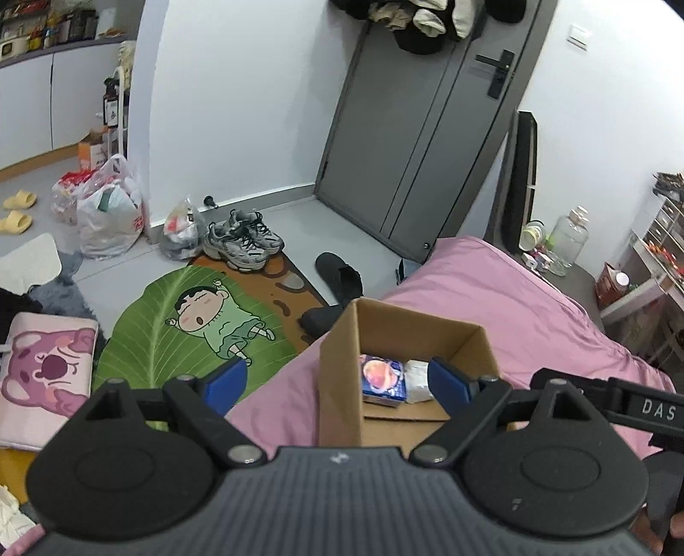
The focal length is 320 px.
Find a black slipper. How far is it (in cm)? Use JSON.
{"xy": [343, 280], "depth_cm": 112.1}
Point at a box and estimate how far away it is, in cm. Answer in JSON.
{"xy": [371, 327], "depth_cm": 32.3}
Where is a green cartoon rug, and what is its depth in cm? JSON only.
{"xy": [205, 313], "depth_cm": 91.1}
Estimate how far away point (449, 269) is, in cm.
57.3
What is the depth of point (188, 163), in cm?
101.1
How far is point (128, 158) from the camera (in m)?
0.951
